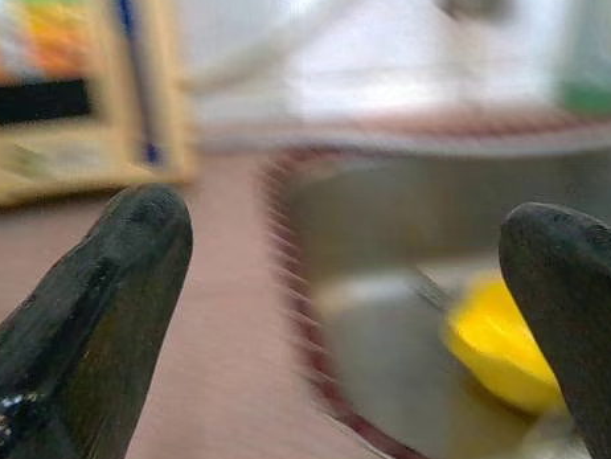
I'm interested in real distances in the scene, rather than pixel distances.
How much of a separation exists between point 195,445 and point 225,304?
0.082 metres

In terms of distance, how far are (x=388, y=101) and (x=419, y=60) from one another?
50 mm

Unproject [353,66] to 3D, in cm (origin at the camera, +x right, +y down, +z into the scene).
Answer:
(4.6, -15.5, 49.6)

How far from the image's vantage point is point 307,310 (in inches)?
10.52

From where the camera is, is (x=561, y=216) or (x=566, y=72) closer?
(x=561, y=216)

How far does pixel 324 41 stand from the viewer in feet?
1.577

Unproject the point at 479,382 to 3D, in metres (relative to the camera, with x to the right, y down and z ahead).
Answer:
(0.134, 0.118, 0.409)

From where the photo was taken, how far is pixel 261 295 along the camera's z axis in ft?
0.901

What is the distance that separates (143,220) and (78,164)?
10.37 inches

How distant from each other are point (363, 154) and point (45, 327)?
408 millimetres

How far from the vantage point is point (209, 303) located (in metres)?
0.270

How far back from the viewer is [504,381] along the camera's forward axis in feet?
1.205

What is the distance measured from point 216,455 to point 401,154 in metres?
0.322

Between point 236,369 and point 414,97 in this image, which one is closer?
point 236,369

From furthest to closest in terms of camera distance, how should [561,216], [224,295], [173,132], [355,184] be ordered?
[355,184], [173,132], [224,295], [561,216]

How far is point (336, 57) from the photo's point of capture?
0.489 meters

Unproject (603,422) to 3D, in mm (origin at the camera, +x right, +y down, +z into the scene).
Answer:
(42, 27, 75)

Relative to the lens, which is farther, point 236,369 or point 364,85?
point 364,85

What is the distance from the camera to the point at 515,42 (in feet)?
1.698

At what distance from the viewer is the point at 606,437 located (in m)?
0.075

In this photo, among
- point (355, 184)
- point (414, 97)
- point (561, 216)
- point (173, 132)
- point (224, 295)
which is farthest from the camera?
point (414, 97)

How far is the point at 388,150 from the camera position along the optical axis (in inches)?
17.87

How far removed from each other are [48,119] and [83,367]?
0.284 metres
